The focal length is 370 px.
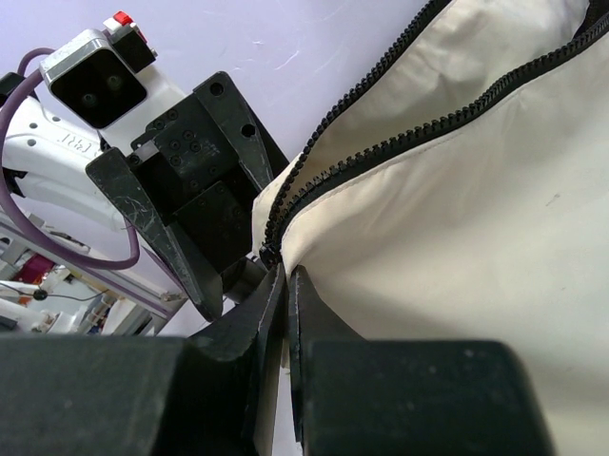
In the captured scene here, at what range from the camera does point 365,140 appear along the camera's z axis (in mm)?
159

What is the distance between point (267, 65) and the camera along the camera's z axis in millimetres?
714

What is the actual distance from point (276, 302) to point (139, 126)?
19.0 cm

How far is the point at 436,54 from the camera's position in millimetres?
158

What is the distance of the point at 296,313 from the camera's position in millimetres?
95

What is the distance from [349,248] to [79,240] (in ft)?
2.44

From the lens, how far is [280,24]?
691 millimetres

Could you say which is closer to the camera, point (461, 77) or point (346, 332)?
point (346, 332)

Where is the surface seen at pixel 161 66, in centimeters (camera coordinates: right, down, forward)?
(-25.9, -30.3, 66.7)

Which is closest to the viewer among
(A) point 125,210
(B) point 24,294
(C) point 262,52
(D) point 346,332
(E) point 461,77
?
(D) point 346,332

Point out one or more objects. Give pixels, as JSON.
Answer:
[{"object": "jacket", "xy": [457, 218]}, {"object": "zipper", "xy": [382, 146]}]

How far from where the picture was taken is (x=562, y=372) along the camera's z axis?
16.0 cm

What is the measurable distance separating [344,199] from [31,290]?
1410 millimetres

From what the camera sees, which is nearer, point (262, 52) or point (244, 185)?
point (244, 185)

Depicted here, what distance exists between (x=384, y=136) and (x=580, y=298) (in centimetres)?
11.2

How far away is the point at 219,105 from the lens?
21.3 centimetres

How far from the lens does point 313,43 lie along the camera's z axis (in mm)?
719

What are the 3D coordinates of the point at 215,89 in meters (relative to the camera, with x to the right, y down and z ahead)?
(-0.052, -0.084, 0.217)
